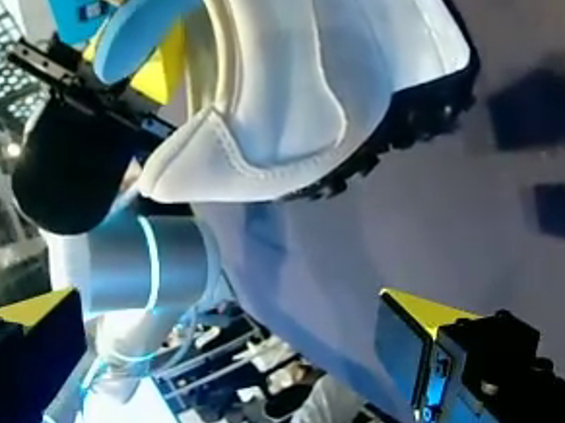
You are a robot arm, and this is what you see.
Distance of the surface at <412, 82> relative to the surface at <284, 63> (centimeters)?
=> 4.9 centimeters
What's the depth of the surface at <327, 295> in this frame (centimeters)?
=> 39.0 centimeters
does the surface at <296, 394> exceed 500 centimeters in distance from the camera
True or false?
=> False
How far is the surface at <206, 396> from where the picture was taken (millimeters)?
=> 3938 millimeters
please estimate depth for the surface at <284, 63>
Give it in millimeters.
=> 115 millimeters
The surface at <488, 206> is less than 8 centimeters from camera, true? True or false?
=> False
